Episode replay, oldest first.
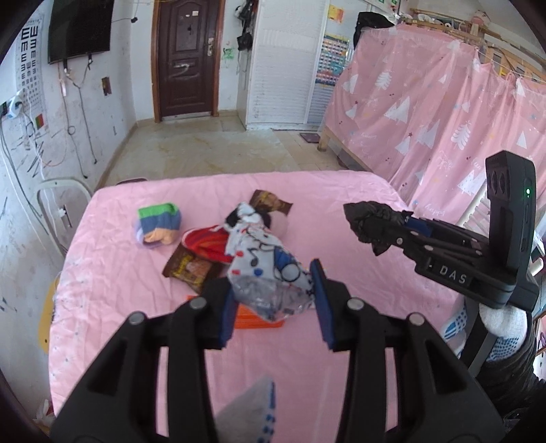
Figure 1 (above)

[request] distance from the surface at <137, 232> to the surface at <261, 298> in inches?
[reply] 7.8 inches
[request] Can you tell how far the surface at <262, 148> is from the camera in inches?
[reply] 78.8 inches
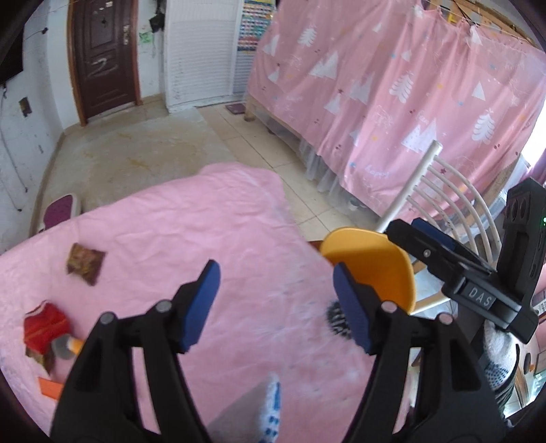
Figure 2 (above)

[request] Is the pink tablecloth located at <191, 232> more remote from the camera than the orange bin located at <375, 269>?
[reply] No
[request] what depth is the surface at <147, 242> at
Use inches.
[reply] 8.3 inches
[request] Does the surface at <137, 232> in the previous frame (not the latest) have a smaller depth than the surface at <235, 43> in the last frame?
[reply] Yes
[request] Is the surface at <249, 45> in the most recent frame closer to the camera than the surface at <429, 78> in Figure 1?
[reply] No
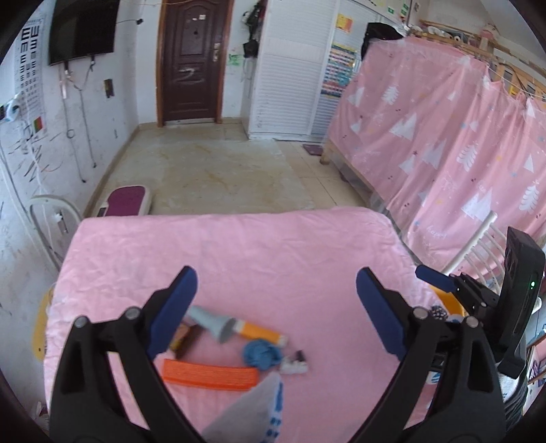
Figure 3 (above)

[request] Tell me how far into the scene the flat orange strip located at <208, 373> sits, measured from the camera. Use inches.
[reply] 5.7 inches
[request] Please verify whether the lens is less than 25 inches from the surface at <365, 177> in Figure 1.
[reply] Yes
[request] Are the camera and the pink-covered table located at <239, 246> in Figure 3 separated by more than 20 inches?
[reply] No
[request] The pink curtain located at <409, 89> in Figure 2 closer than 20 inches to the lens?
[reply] No
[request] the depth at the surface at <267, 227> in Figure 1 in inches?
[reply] 8.9 inches
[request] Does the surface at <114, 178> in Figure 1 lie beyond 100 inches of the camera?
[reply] No
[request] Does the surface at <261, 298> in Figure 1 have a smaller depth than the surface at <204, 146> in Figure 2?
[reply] Yes
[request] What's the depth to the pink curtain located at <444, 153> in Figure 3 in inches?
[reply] 36.8 inches
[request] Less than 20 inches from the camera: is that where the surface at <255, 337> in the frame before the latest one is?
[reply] Yes
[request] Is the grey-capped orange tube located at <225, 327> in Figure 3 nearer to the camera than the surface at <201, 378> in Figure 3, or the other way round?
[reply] The surface at <201, 378> in Figure 3
